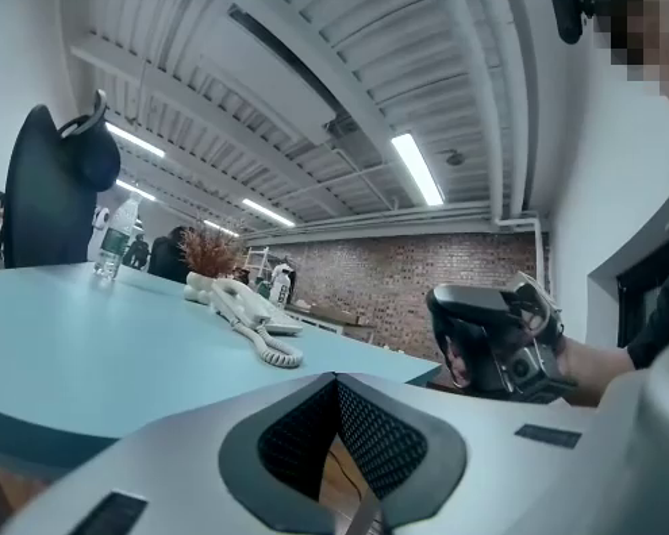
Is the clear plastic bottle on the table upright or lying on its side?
Upright
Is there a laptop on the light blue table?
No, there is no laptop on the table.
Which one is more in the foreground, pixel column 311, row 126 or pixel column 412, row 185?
That would be pixel column 311, row 126.
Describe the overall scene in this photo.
This is an indoor room with a brick wall at the back, a white ceiling with exposed beams and pipes, and long bright lights. A light blue table holds a few items, including a white corded telephone and dried reddish-brown plants. On the right, a person's hand holds a dark device, and part of a gripper fills the bottom of the view.
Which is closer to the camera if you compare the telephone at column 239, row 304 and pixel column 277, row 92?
The nearer one is the telephone at column 239, row 304.
